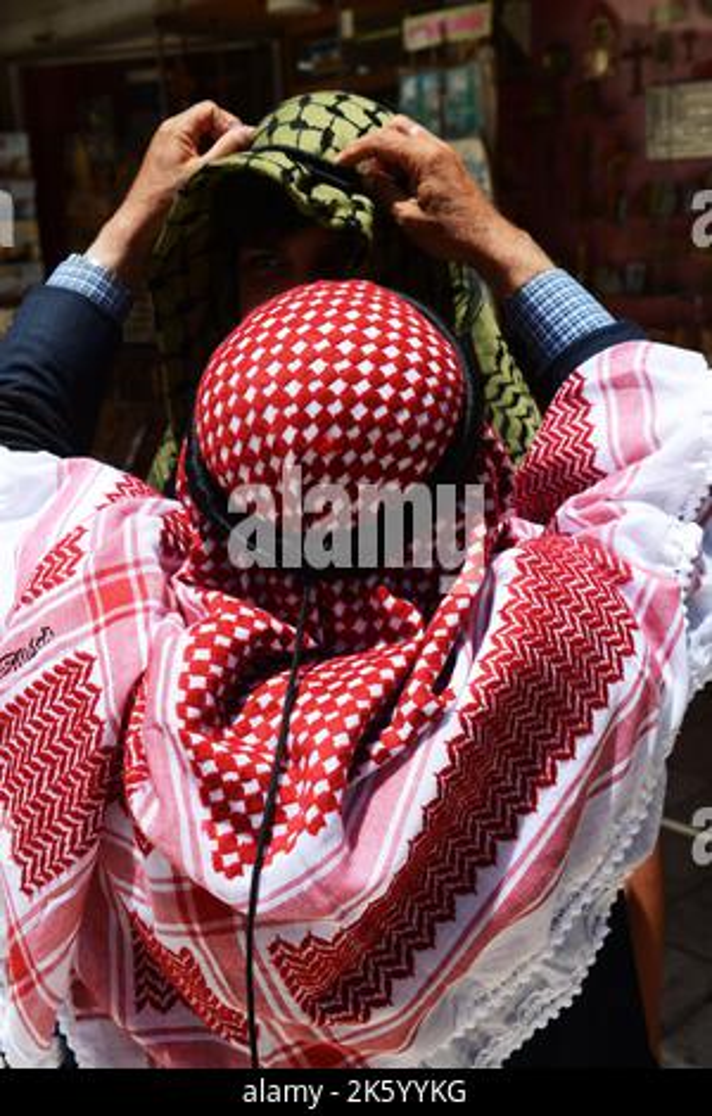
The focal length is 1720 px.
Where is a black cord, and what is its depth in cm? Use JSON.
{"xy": [269, 818], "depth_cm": 120.5}
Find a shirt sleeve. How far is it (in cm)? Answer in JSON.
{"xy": [558, 331], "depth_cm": 152.2}
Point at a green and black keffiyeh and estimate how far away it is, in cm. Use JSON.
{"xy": [333, 207], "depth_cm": 161.2}
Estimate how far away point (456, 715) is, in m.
1.230
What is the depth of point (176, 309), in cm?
176.8
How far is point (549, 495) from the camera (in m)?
1.441
